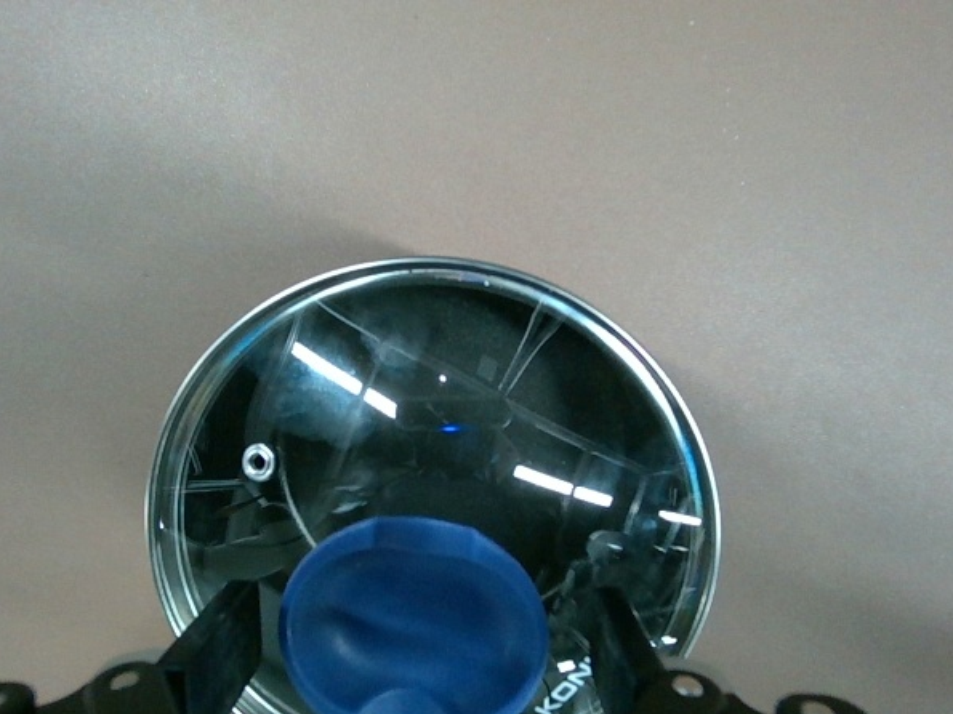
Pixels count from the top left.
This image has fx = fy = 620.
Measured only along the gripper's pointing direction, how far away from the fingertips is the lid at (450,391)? 8.5 centimetres
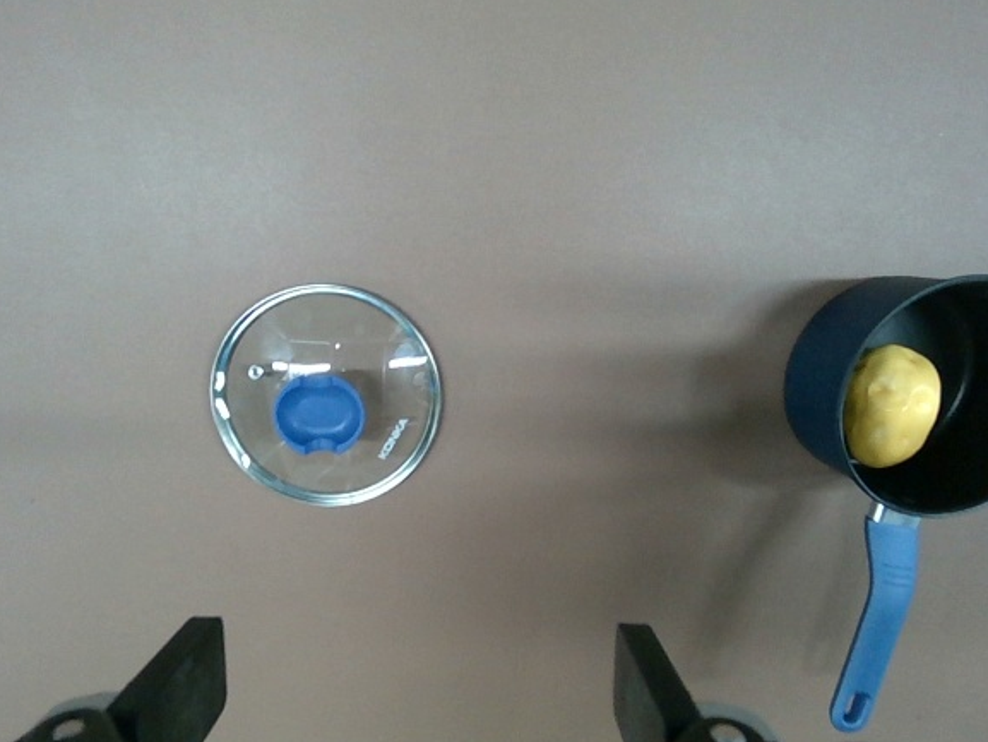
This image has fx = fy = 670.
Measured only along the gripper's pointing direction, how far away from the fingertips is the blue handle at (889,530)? 31.0 centimetres
